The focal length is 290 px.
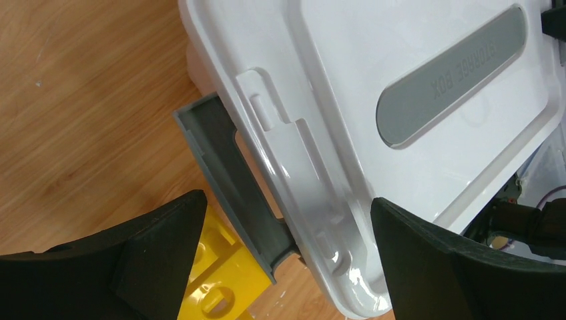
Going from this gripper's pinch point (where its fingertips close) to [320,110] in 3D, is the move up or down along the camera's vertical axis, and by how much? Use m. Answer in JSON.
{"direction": "up", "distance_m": 0.041}

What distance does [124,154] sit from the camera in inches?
8.93

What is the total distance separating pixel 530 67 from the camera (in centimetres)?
22.0

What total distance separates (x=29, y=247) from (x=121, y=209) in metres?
0.062

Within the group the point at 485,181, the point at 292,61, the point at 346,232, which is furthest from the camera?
the point at 485,181

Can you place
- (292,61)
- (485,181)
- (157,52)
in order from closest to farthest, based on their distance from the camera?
(292,61) → (485,181) → (157,52)

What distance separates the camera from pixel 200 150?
0.131m

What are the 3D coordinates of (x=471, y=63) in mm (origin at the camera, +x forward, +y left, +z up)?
(180, -116, 63)

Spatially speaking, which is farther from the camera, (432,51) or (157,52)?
(157,52)

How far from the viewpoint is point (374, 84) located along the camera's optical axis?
14.0 centimetres

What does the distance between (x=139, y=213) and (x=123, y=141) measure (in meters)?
0.060

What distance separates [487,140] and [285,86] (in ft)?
0.541

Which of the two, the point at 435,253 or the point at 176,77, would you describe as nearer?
the point at 435,253

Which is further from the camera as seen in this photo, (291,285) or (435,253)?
(291,285)

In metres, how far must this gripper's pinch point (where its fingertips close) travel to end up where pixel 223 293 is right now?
0.085

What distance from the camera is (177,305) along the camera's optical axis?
11.8 centimetres

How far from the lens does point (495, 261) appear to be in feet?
0.227

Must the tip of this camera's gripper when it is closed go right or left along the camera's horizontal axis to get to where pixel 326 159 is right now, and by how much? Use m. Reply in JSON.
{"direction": "right", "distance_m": 0.018}

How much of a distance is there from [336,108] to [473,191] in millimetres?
132

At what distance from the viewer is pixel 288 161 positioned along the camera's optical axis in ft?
0.397

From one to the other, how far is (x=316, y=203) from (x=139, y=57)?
0.618 ft

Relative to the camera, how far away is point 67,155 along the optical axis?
20.8cm

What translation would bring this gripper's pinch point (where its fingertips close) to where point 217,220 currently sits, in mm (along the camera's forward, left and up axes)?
(108, 63, -33)

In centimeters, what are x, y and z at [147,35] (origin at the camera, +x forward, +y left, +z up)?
(22.4, 11.1, 10.0)

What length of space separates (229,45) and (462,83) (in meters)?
0.150

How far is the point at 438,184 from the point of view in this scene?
17.5cm

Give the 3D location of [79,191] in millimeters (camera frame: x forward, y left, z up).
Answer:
(215, 157, -22)
